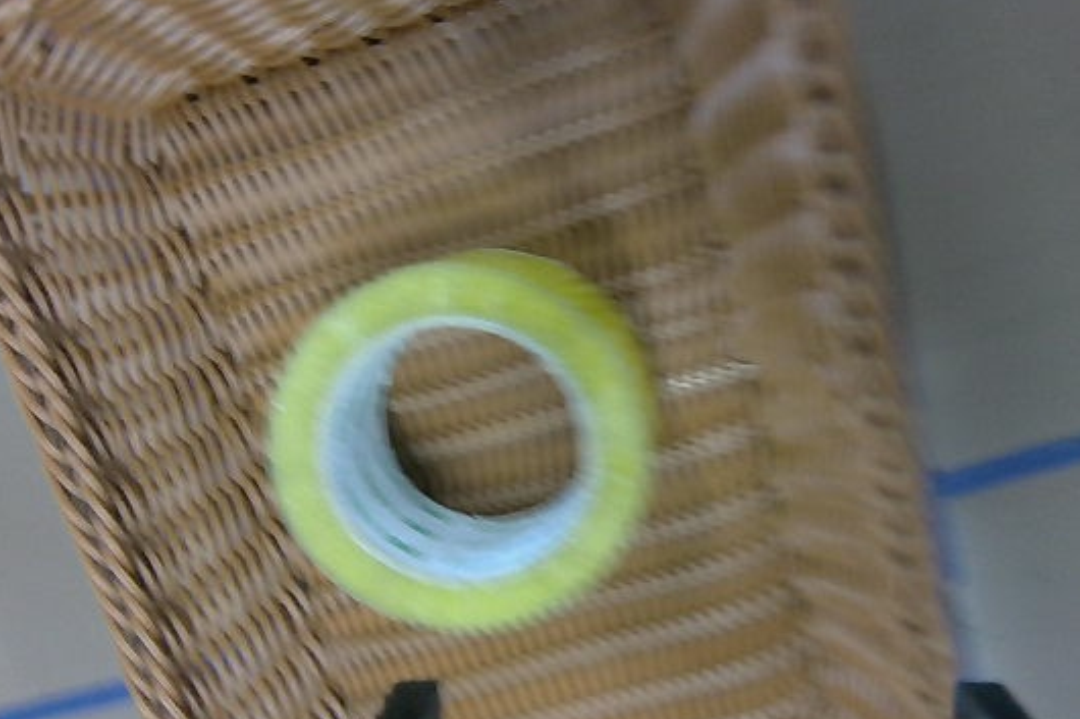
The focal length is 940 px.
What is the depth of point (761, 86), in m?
0.25
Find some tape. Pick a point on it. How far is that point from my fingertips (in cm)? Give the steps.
Where the fingertips would meet: pixel (692, 713), depth ≈ 16.0 cm
Tape: pixel (416, 559), depth ≈ 28.3 cm
Ahead = object depth - fingertip depth = 28.3 - 16.0 = 12.3 cm
Right of the fingertips ≈ -7.3 cm
Down from the fingertips ≈ -0.2 cm
Total distance = √(ahead² + right² + down²) = √(12.3² + (-7.3)² + (-0.2)²) = 14.3 cm
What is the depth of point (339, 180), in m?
0.30
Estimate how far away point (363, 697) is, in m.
0.34
